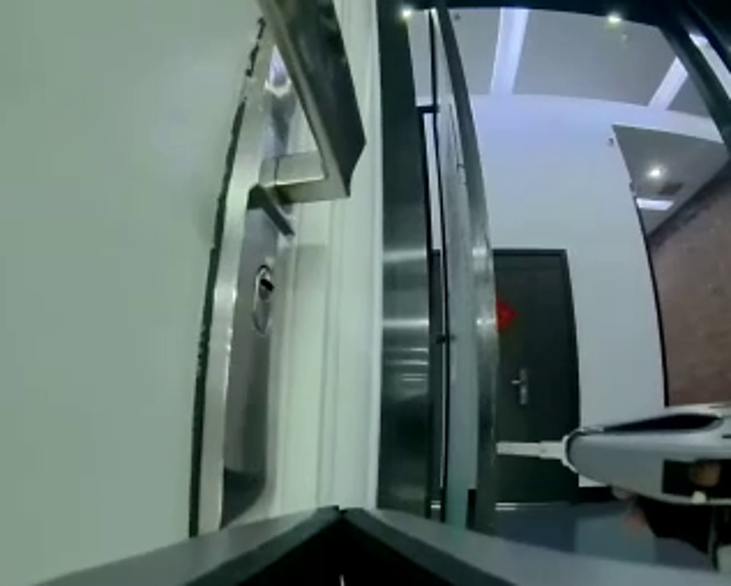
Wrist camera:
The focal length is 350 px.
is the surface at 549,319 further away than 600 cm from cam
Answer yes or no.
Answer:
no
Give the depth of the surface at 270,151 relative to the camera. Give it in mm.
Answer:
Approximately 194 mm.
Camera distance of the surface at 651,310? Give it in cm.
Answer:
The surface at 651,310 sits about 279.0 cm away.
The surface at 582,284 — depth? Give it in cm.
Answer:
293.5 cm.
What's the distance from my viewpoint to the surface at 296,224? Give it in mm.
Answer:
The depth is 253 mm.
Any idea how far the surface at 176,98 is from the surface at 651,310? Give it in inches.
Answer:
roughly 150.7 in
